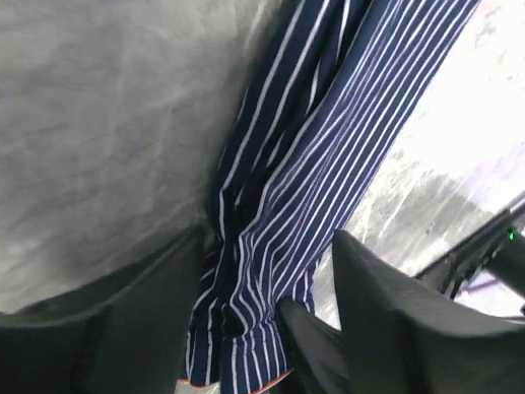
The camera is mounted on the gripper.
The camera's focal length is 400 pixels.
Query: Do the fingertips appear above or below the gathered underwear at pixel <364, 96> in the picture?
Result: Below
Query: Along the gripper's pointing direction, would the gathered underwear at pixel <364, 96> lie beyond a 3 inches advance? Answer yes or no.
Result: No
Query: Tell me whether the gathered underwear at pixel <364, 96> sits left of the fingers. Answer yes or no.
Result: No
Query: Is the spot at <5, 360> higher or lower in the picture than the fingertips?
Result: Lower
